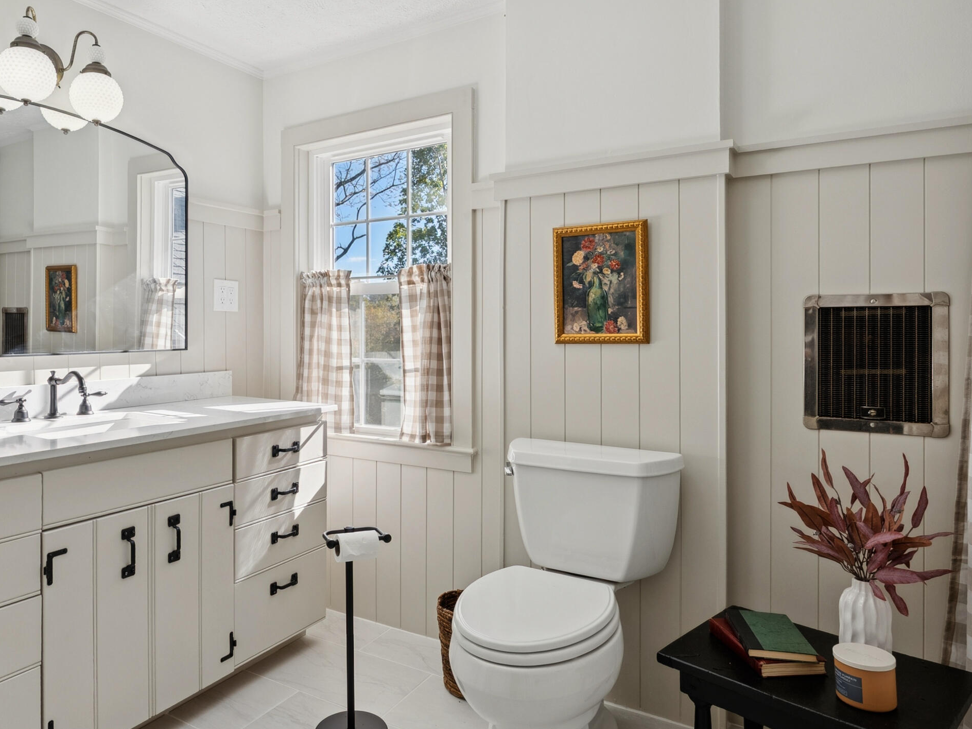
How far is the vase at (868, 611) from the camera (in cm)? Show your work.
Endpoints: (866, 582), (866, 644)
True size ≈ 13.8 cm
Size in the image = 644 - 582 = 62 px
Focal length ≈ 690 px
Depth = focal length × true size / size in the image = 690 × 13.8 / 62 = 153.6 cm
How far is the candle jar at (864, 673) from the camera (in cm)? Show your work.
Endpoints: (864, 643), (864, 710)
True size ≈ 13.5 cm
Size in the image = 710 - 643 = 67 px
Depth = focal length × true size / size in the image = 690 × 13.5 / 67 = 139.0 cm
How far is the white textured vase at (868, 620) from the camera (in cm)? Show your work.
Endpoints: (865, 582), (865, 644)
True size ≈ 13.8 cm
Size in the image = 644 - 582 = 62 px
Depth = focal length × true size / size in the image = 690 × 13.8 / 62 = 153.6 cm
